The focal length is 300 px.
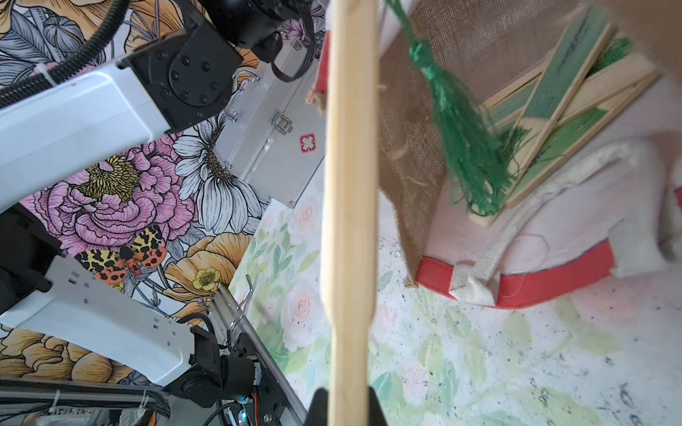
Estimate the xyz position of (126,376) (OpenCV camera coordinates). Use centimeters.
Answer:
(-49.4, 35.3, 67.6)

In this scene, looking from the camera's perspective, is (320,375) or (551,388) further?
(320,375)

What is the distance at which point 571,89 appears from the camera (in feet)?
0.877

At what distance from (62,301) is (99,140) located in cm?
16.7

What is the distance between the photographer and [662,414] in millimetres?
188

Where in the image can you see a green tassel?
(462, 145)

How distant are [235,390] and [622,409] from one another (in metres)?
0.455

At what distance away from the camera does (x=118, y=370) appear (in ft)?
2.176

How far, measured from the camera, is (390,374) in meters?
0.331

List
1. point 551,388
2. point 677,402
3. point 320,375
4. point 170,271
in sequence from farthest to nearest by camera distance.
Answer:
point 170,271, point 320,375, point 551,388, point 677,402

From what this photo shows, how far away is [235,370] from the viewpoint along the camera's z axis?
0.459 m

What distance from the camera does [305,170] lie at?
607mm

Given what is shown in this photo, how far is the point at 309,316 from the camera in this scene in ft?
1.516

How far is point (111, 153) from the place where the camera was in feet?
0.827

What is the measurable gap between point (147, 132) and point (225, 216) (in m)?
0.491

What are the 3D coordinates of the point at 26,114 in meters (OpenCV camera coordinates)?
(-0.231, -0.067, 0.226)

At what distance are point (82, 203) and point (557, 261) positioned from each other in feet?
2.456

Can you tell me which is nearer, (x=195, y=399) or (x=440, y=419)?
(x=440, y=419)
